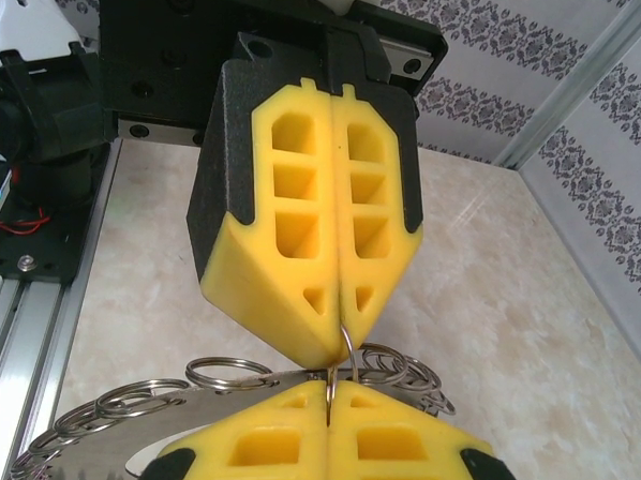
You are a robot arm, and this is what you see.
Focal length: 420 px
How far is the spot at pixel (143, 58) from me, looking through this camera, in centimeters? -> 10.9
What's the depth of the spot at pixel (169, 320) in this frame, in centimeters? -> 37.5
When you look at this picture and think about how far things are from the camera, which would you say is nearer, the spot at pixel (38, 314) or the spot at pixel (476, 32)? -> spot at pixel (38, 314)
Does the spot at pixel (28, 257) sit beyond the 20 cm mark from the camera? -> yes
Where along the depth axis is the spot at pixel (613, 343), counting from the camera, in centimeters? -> 59.1
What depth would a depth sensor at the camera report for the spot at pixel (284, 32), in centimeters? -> 11.2
